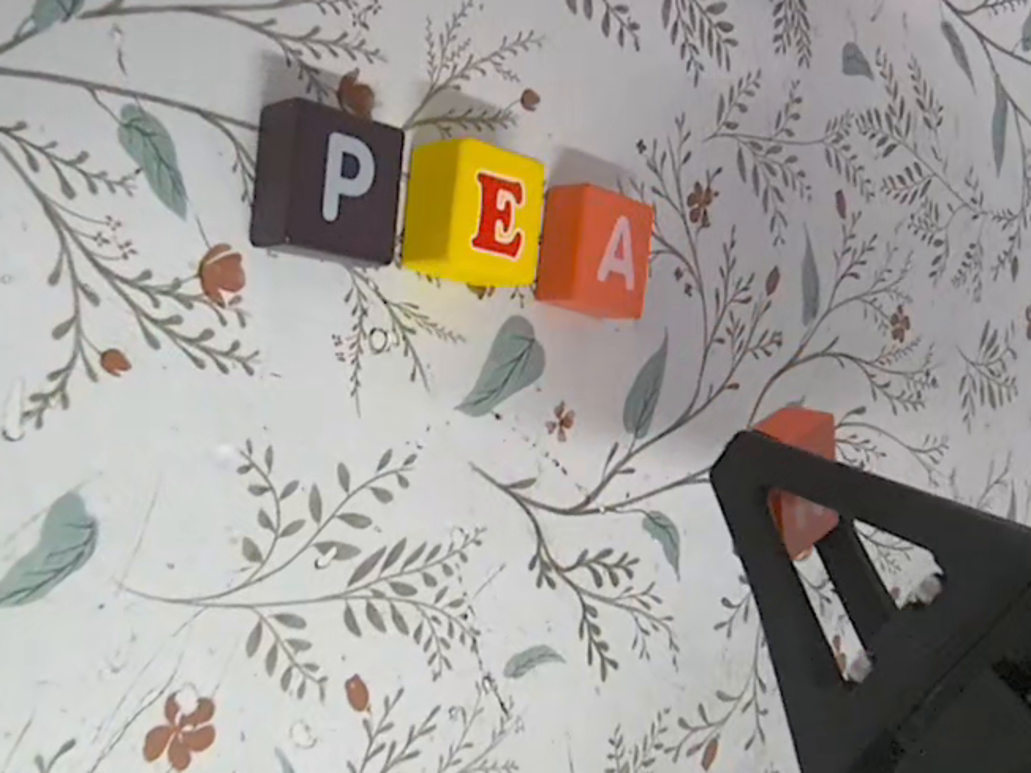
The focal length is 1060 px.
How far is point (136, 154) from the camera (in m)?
0.220
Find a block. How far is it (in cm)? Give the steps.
Pixel: (331, 160)
Opposite edges: (256, 174), (402, 188)
Apparent size = √((402 − 256)² + (188 − 174)²) = 147 px
True size ≈ 3.3 cm
Depth = focal length × true size / apparent size = 1060 × 3.3 / 147 = 23.8 cm
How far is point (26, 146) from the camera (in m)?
0.206
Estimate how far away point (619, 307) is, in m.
0.295
